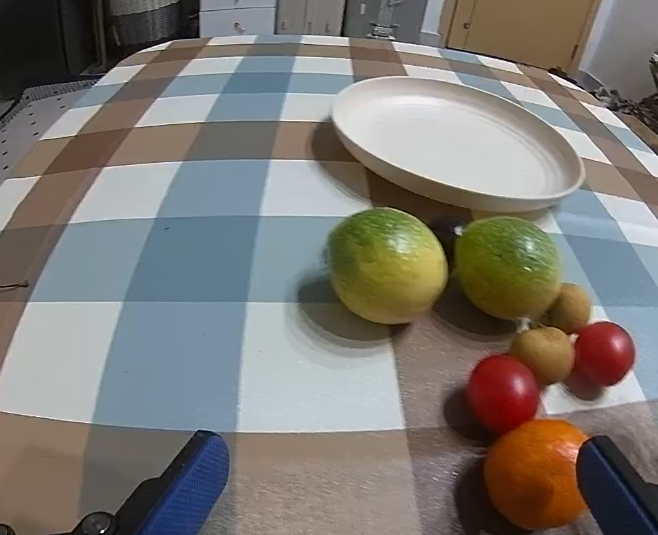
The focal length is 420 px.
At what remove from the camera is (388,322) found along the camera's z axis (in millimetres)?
172

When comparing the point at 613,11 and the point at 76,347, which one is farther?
the point at 613,11

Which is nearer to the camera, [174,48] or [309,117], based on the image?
[309,117]

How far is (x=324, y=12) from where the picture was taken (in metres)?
1.59

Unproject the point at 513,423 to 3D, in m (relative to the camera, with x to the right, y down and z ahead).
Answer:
(0.066, 0.057, 0.134)

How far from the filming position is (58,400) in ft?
0.49

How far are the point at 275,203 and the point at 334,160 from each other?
0.06 meters

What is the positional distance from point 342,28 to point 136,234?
178.8 cm

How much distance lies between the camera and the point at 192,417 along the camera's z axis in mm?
150

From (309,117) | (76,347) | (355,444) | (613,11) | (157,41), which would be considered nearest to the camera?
(355,444)

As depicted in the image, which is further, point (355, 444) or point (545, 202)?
point (545, 202)

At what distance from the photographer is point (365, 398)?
0.526 ft

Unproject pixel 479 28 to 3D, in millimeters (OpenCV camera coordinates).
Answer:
(798, -1429, 2042)

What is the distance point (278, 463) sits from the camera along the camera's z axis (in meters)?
0.14

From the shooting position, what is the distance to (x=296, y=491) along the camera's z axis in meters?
0.13

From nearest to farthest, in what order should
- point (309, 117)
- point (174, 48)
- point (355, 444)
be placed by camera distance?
point (355, 444) < point (309, 117) < point (174, 48)

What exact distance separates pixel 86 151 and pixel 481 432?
13.41 inches

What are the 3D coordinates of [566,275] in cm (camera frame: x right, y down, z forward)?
(14.1, 0.2, 22.1)

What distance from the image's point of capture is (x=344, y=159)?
289 millimetres

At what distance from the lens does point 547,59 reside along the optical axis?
213.7cm

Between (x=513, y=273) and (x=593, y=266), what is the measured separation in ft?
0.37

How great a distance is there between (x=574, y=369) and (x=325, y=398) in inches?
4.72

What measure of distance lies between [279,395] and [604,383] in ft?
0.47
